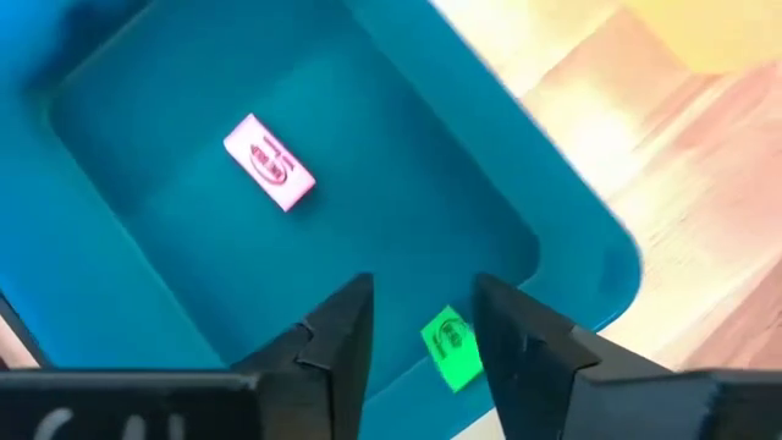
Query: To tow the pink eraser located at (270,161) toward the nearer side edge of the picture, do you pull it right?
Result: no
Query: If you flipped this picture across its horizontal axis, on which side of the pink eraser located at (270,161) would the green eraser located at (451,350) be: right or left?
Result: right
